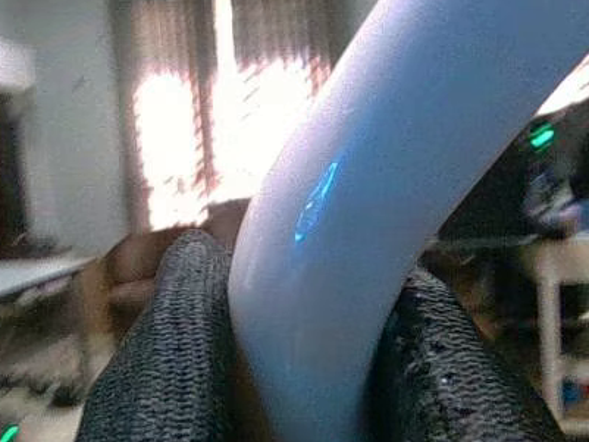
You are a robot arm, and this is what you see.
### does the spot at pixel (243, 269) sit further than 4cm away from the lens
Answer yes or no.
yes

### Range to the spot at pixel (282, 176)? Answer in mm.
Estimated at 75mm.

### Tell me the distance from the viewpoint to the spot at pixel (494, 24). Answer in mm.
Depth: 69mm.

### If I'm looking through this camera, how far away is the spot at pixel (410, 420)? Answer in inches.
2.5in, roughly.

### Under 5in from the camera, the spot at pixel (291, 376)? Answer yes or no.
yes

